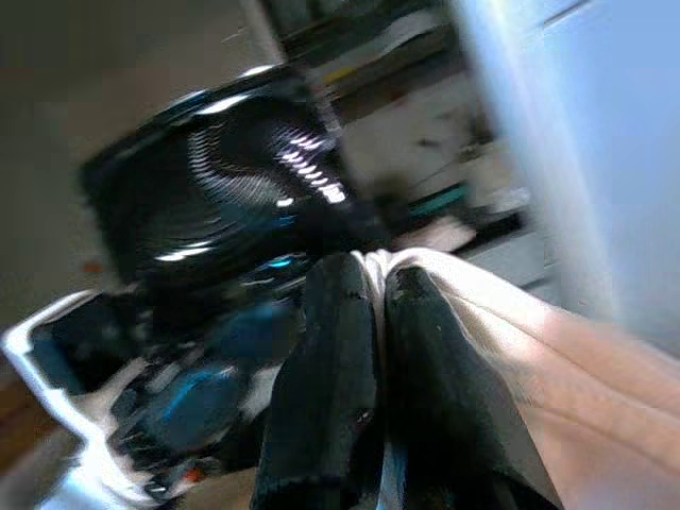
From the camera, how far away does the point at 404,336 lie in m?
0.070

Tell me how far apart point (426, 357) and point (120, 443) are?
0.600 ft

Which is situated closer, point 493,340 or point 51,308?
point 493,340

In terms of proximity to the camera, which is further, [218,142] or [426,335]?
[218,142]

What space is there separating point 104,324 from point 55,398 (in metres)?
0.037

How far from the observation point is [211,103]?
77.7 centimetres

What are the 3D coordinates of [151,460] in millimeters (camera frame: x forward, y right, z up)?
(187, -81, -94)

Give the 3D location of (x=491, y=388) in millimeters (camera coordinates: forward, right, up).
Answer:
(61, 22, -20)

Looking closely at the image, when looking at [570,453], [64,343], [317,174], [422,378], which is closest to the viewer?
[422,378]

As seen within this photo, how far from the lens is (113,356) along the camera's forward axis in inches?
8.22

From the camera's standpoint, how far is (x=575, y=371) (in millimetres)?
89

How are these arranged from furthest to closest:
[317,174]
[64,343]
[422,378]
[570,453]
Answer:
[317,174] → [64,343] → [570,453] → [422,378]

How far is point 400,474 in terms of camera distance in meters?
0.064

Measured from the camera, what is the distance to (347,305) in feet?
0.235

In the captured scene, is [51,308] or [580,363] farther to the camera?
[51,308]

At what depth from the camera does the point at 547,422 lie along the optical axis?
87 millimetres

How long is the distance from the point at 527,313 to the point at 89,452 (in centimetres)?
20.3

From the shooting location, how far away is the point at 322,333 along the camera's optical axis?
0.067 metres

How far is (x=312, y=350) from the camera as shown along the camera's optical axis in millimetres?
64

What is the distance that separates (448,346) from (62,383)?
0.634ft

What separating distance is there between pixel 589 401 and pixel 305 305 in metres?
0.061

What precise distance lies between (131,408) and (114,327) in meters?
0.041

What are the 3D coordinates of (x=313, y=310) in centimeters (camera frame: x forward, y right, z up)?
(7.3, -0.4, -1.1)
